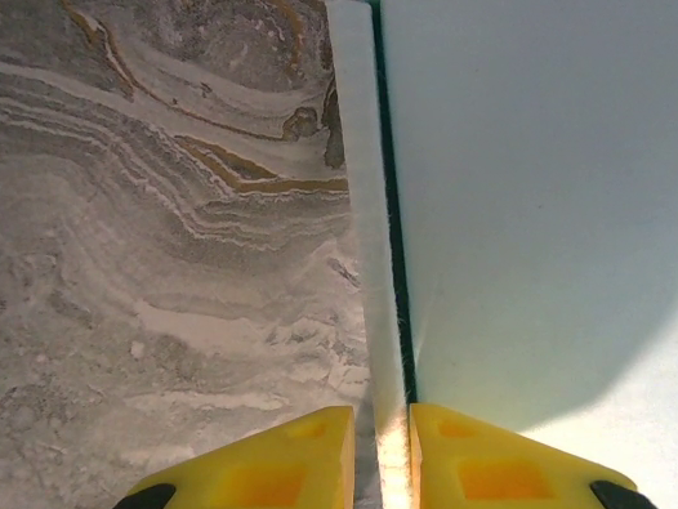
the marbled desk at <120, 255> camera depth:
9.1 cm
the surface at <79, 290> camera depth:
8.7 cm
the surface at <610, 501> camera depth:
5.8 cm
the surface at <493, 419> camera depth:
9.8 cm
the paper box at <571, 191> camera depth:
8.9 cm
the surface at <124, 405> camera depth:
9.3 cm
